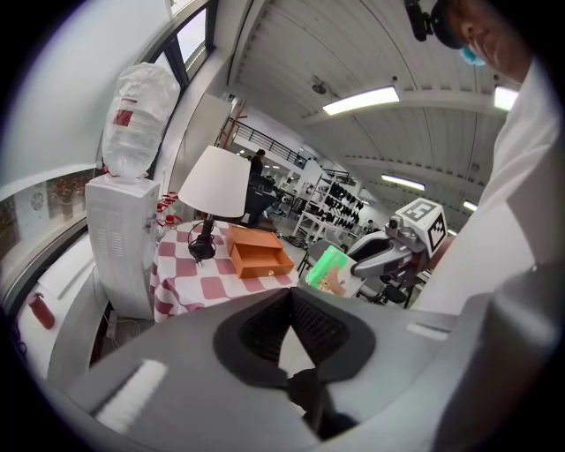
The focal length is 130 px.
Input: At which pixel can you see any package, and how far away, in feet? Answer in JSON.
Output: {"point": [331, 268], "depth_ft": 0.6}
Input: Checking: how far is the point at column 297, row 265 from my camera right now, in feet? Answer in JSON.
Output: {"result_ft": 7.2}
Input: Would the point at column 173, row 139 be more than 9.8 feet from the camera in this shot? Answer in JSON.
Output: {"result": false}
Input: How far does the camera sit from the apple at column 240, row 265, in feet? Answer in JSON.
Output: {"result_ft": null}
